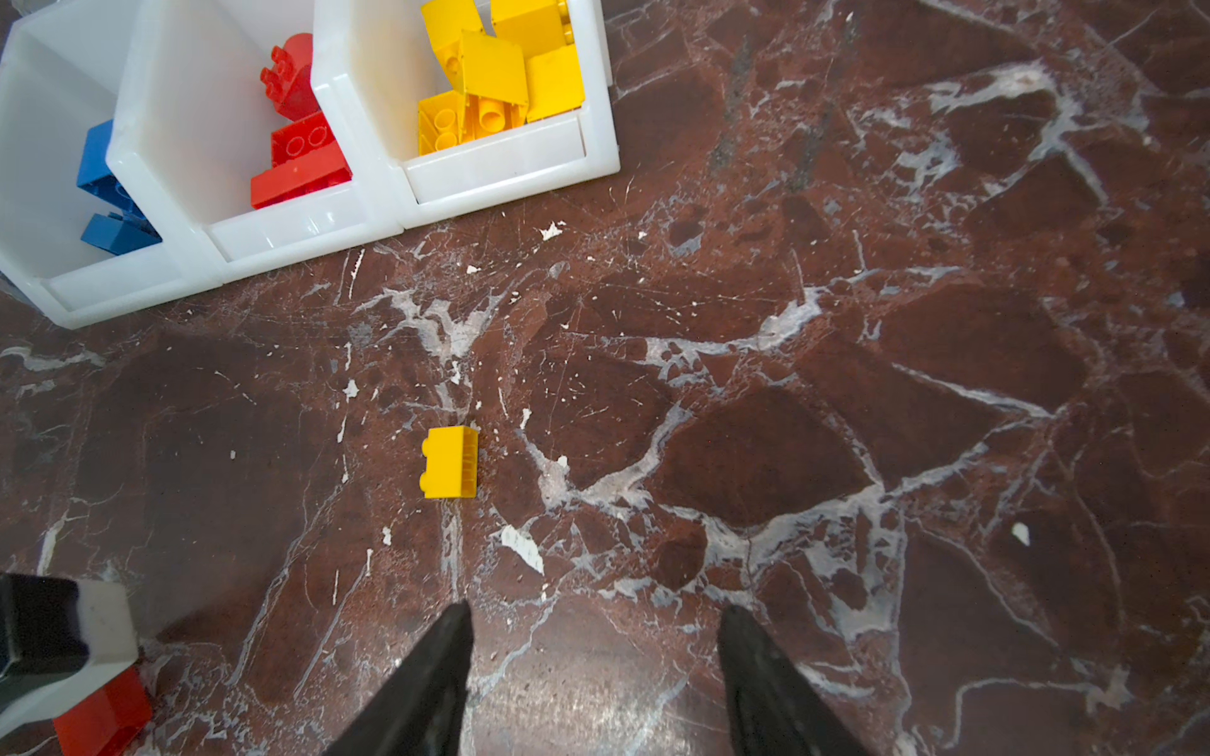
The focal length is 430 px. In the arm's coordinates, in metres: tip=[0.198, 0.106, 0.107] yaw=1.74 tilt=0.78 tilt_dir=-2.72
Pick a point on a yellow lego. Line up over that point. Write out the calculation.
Yellow lego: at (451, 445)
Going straight down, the gripper lands at: (641, 566)
Error right in the image ≈ -0.087 m
Error up in the image ≈ 0.051 m
Image right, in the arm's axes = (cos(yaw), sin(yaw)) = (cos(1.74), sin(1.74)) = (-0.168, 0.986)
Image up, in the arm's axes = (-sin(yaw), cos(yaw)) = (-0.986, -0.168)
Move = error right * image right + error up * image up = -0.087 * (-0.168, 0.986) + 0.051 * (-0.986, -0.168) = (-0.036, -0.094) m
Goal = tip + move = (0.198, 0.106) + (-0.036, -0.094) = (0.162, 0.012) m
Distance to move = sqrt((-0.036)^2 + (-0.094)^2) = 0.101 m
Already lined up (within 0.02 m)? 0.101 >= 0.02, so no
